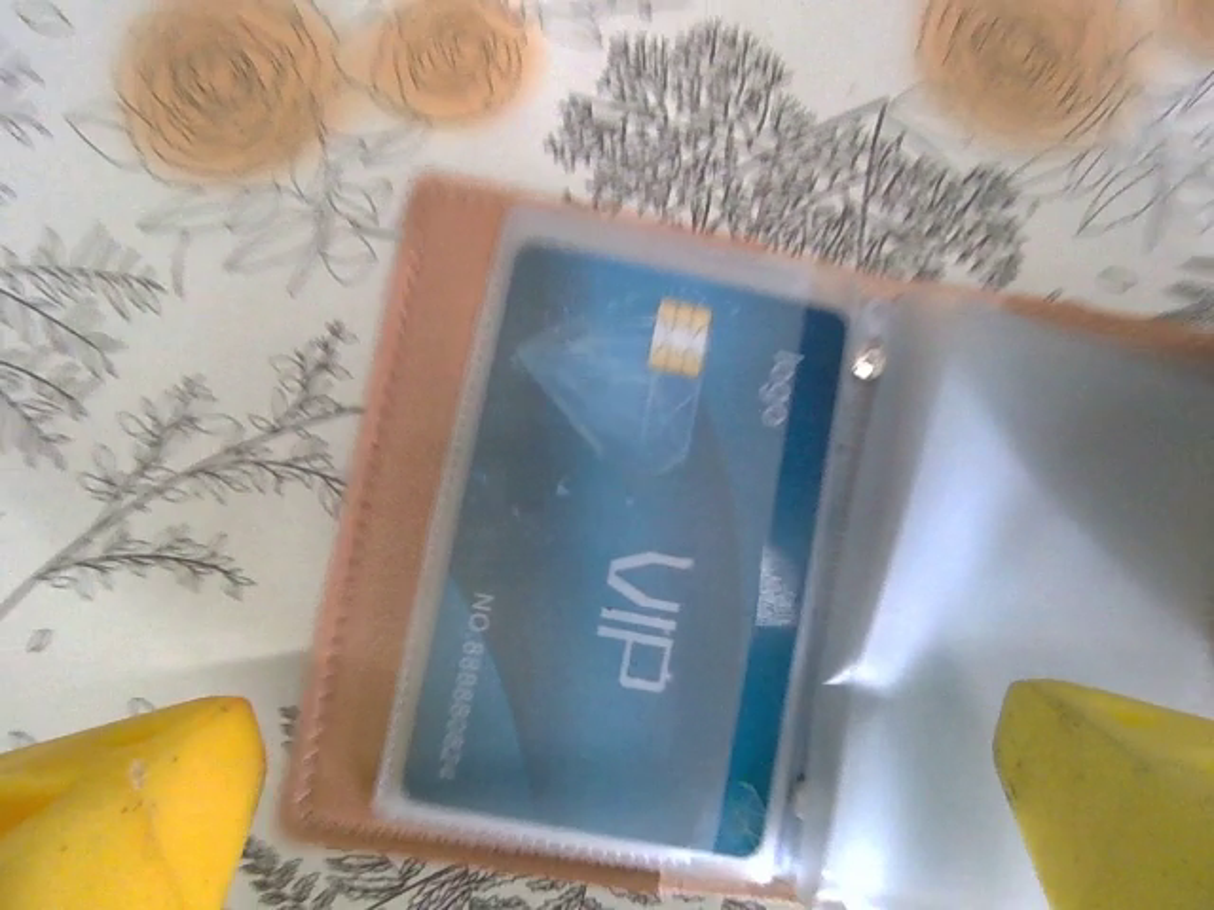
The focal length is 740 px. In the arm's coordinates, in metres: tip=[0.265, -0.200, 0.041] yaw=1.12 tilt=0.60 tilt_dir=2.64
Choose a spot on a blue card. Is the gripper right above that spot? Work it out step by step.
Blue card: at (604, 681)
Where the gripper would land: (621, 694)
Gap right in the image ≈ -0.003 m
Gap up in the image ≈ 0.002 m
Image right, in the arm's axes = (cos(yaw), sin(yaw)) = (cos(1.12), sin(1.12)) = (0.436, 0.900)
Image up, in the arm's axes = (-sin(yaw), cos(yaw)) = (-0.900, 0.436)
Move = gap right × image right + gap up × image up = -0.003 × (0.436, 0.900) + 0.002 × (-0.900, 0.436) = (-0.003, -0.002) m
New position = tip + move = (0.265, -0.200) + (-0.003, -0.002) = (0.262, -0.202) m
Distance to move = √((-0.003)² + (-0.002)²) = 0.004 m
Lined up (within 0.02 m)? 0.004 < 0.02, so yes
